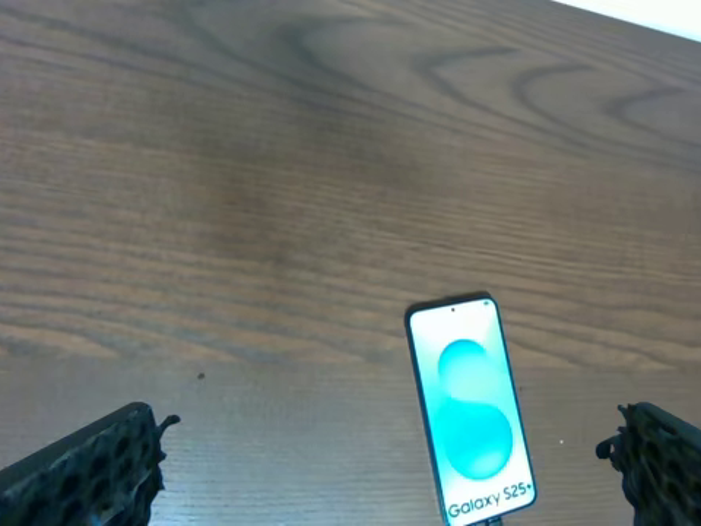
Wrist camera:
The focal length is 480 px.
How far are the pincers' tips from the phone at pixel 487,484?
The distance separating the phone at pixel 487,484 from the fingertips is 0.287 metres.
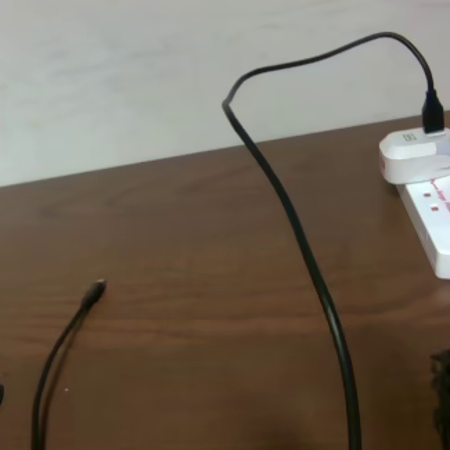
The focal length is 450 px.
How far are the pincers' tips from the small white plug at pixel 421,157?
The distance separating the small white plug at pixel 421,157 from the fingertips is 0.353 metres.
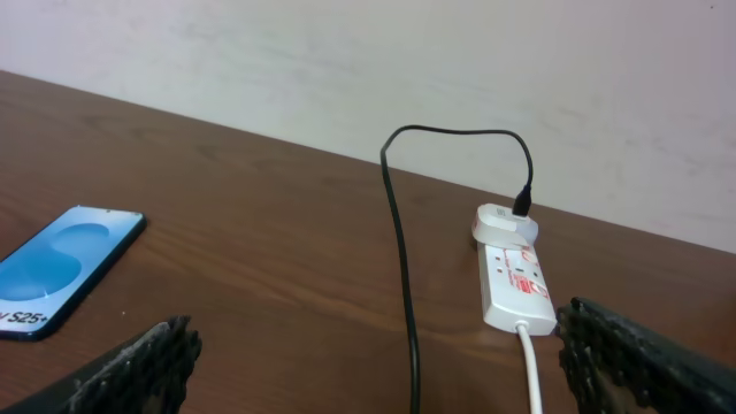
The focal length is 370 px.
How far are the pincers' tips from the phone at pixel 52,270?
The distance separating the phone at pixel 52,270 from the fingertips is 0.327 metres.
